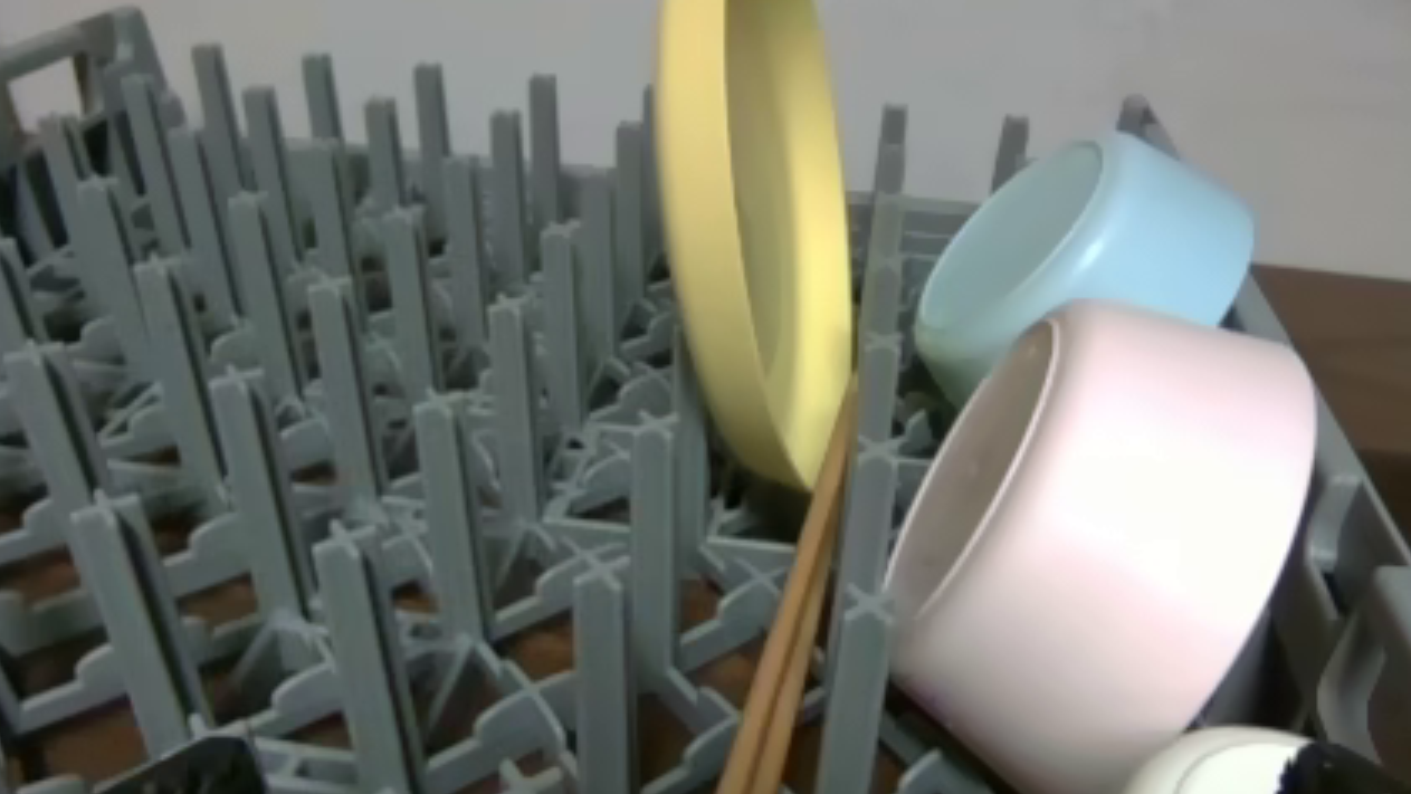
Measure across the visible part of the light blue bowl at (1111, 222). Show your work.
Real size ≈ 10.6 cm
Edges: (919, 305), (1242, 202)
Size in pixels = √((1242 - 919)² + (305 - 202)²) = 339 px
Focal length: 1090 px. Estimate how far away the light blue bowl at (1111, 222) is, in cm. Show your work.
Depth = focal length × real size / size in pixels = 1090 × 10.6 / 339 = 34.1 cm
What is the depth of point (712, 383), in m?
0.281
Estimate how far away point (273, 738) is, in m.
0.283
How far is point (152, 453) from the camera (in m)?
0.379
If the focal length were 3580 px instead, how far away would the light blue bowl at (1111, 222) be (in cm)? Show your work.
Depth = focal length × real size / size in pixels = 3580 × 10.6 / 339 = 111.9 cm
